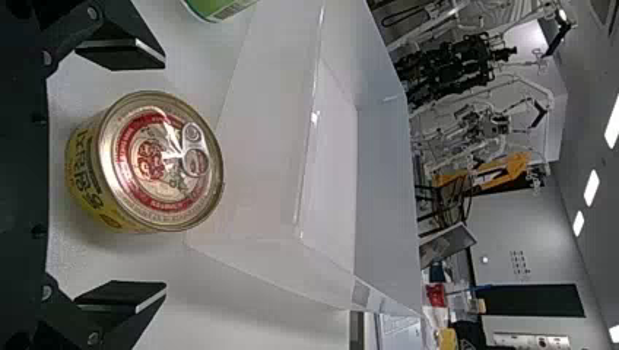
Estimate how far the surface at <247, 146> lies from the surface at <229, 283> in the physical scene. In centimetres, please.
About 10.3 centimetres.
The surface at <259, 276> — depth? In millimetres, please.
Around 250 millimetres.
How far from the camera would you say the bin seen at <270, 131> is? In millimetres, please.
Estimated at 200 millimetres.
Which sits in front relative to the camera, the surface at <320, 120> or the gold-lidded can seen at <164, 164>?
The gold-lidded can seen at <164, 164> is the nearer one.
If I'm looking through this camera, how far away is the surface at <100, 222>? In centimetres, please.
Somewhere near 15.8 centimetres.
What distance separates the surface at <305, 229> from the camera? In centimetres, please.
33.0 centimetres or so.
